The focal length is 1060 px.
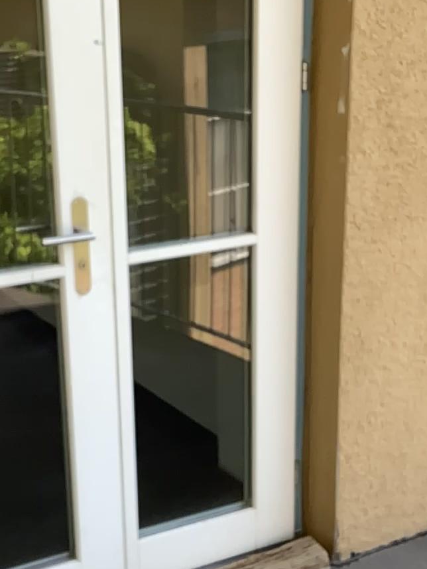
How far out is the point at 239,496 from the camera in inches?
117

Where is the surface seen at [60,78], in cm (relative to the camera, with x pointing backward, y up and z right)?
(-237, 46, -34)

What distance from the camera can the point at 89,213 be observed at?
2.48 metres

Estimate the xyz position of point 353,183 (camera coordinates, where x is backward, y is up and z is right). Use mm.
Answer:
(-2665, 249, 345)

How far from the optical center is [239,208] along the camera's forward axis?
2.77 metres

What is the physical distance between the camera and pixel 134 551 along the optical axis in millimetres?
2775

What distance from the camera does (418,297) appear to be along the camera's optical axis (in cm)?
286

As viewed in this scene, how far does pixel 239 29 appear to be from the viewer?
264 centimetres

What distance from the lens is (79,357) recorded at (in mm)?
2547

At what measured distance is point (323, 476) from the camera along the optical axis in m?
2.90

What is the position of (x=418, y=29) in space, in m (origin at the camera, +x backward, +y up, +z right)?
(-2.64, 0.62, 0.49)

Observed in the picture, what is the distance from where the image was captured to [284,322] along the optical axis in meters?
2.81
